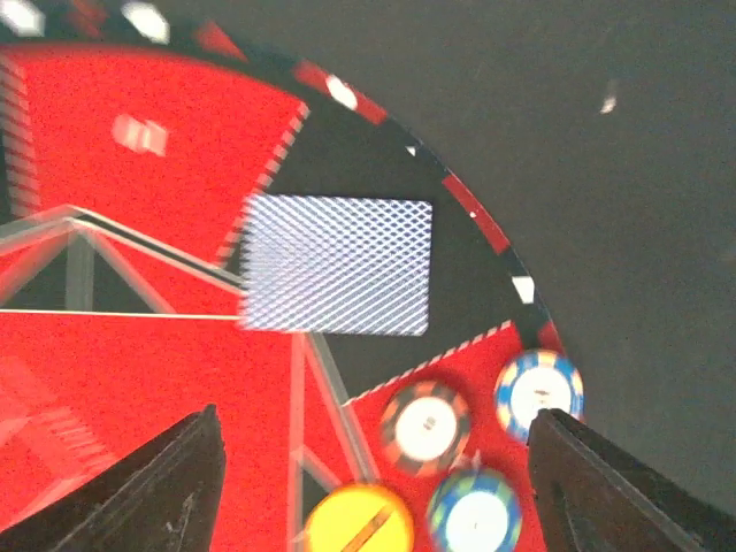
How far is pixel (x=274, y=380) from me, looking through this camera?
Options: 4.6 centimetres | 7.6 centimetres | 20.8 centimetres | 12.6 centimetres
20.8 centimetres
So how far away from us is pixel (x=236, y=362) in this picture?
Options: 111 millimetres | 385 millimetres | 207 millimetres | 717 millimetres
207 millimetres
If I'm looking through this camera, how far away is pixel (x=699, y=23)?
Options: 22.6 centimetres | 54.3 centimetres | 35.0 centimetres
22.6 centimetres
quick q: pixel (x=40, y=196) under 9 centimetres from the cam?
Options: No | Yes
No
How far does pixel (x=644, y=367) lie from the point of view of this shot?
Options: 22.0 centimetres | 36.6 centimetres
22.0 centimetres
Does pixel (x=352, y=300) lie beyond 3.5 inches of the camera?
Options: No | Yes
Yes
